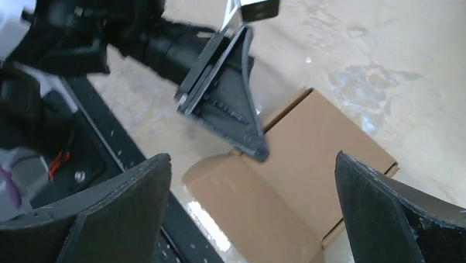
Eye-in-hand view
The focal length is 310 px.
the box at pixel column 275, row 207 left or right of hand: Right.
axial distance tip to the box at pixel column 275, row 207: 0.027 metres.
